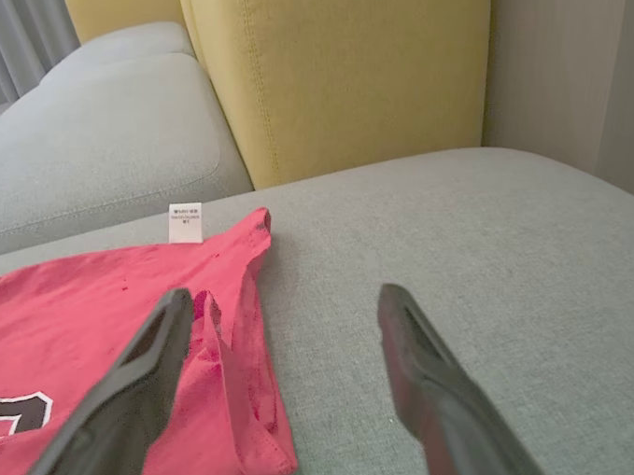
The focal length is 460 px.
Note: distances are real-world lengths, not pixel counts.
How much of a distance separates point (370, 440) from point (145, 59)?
4.711 ft

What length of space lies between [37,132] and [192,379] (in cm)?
78.5

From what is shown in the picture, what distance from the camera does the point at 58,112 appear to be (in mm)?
907

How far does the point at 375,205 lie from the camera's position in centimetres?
39.1

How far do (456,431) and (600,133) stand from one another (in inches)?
19.85

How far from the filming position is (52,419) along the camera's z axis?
8.36 inches

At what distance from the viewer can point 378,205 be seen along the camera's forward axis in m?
0.39

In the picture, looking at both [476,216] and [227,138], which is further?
[227,138]

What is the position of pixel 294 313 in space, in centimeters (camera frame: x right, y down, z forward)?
(-1.4, 4.6, 27.8)

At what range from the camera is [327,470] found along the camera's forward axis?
0.633 ft

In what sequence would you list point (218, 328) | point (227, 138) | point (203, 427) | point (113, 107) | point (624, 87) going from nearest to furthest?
point (203, 427)
point (218, 328)
point (624, 87)
point (227, 138)
point (113, 107)

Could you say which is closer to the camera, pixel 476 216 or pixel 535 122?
pixel 476 216

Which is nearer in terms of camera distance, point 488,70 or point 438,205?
point 438,205

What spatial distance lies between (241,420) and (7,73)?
13.000 ft

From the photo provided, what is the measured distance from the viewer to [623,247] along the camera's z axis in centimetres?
31.1

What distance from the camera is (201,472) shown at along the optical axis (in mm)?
179

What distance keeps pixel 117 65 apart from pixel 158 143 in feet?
2.71

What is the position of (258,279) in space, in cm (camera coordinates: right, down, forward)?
(-4.1, 2.9, 31.1)

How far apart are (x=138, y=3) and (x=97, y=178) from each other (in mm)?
2324

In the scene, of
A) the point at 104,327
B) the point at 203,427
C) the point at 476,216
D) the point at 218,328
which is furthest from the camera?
the point at 476,216

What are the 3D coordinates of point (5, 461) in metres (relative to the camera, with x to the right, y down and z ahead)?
(-0.147, 0.106, 0.198)

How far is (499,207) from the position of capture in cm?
36.7

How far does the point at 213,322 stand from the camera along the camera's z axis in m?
0.22
